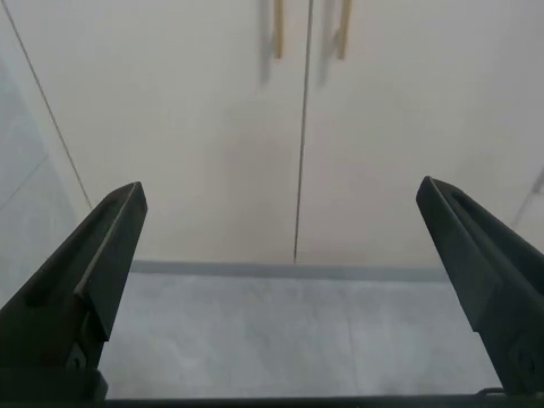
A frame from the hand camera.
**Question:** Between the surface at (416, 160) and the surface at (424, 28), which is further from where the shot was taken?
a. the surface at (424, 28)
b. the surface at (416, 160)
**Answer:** b

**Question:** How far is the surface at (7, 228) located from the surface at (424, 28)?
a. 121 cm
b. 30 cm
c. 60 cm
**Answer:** c

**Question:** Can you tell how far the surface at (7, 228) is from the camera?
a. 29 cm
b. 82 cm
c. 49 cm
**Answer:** c

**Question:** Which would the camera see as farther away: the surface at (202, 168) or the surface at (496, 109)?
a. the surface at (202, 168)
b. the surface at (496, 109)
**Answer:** a

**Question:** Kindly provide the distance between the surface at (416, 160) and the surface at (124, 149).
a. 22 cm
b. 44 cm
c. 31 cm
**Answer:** b

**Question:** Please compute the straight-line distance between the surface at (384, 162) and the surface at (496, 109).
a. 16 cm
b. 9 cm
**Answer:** a

